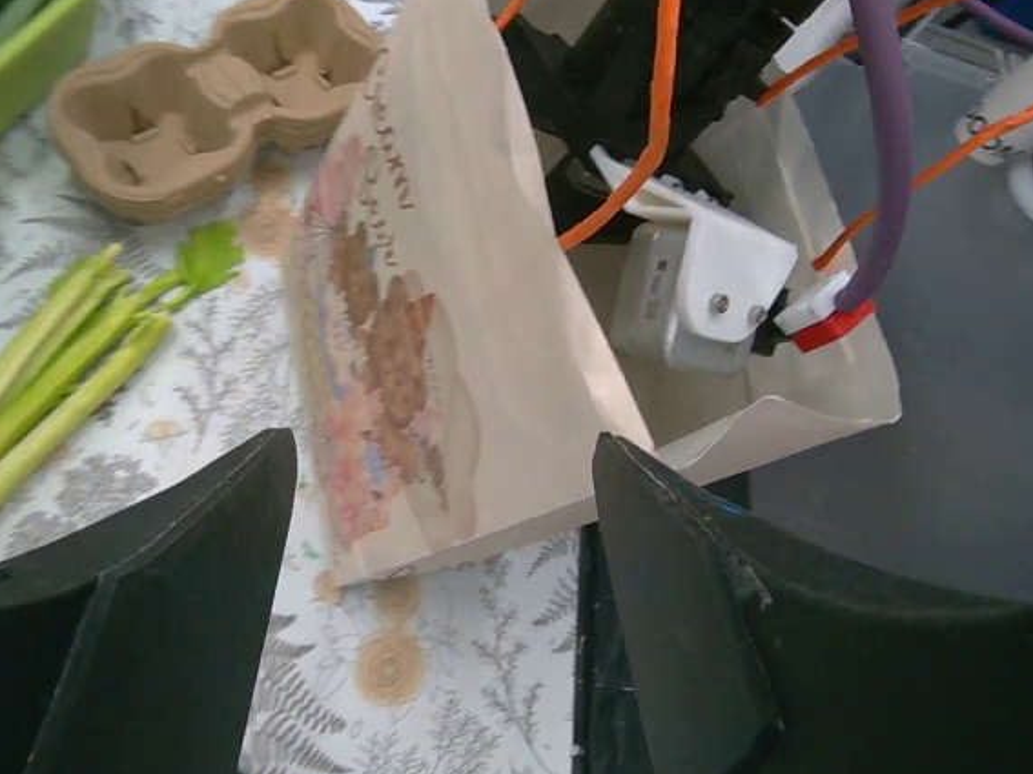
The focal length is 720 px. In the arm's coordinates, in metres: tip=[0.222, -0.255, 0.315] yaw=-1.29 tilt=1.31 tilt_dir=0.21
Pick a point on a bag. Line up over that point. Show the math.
Bag: pixel (467, 383)
Going straight down, the gripper lands at: (316, 598)
Error right in the picture: about 0.026 m
Error up in the picture: about 0.048 m
Picture right, in the arm's axes = (cos(yaw), sin(yaw)) = (cos(-1.29), sin(-1.29)) = (0.277, -0.961)
Picture up, in the arm's axes = (-sin(yaw), cos(yaw)) = (0.961, 0.277)
Move = error right * picture right + error up * picture up = 0.026 * (0.277, -0.961) + 0.048 * (0.961, 0.277) = (0.053, -0.012) m
Target = tip + move = (0.222, -0.255) + (0.053, -0.012) = (0.275, -0.267) m
Distance to move = sqrt(0.053^2 + (-0.012)^2) = 0.054 m
Already lined up (within 0.02 m)? 0.054 >= 0.02, so no
